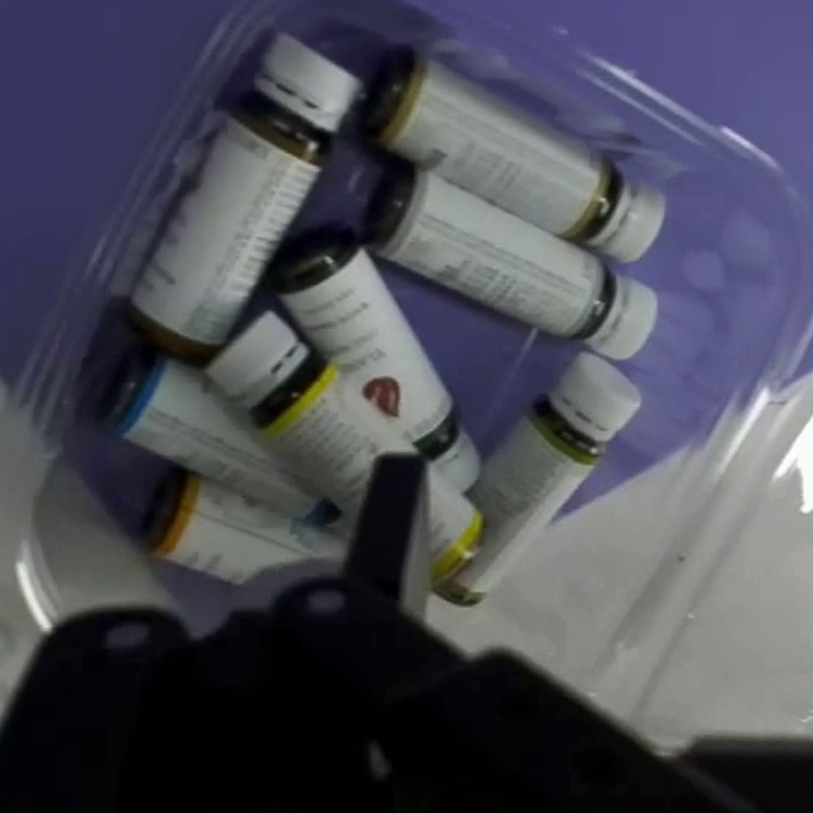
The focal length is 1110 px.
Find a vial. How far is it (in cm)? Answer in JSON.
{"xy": [440, 122], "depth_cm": 25.8}
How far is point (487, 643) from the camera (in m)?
0.353
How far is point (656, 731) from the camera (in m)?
0.388
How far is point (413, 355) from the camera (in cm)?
28.1
